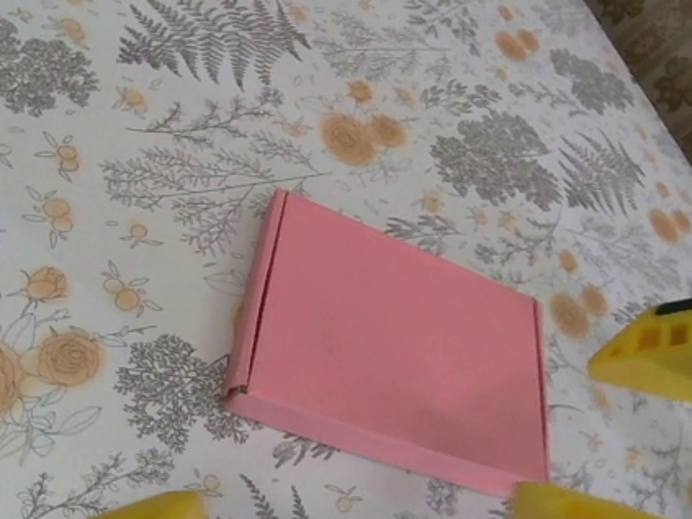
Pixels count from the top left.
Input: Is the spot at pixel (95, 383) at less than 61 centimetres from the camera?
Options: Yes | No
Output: Yes
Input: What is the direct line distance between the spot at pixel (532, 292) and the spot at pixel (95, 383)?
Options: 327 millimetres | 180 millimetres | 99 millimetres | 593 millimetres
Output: 327 millimetres
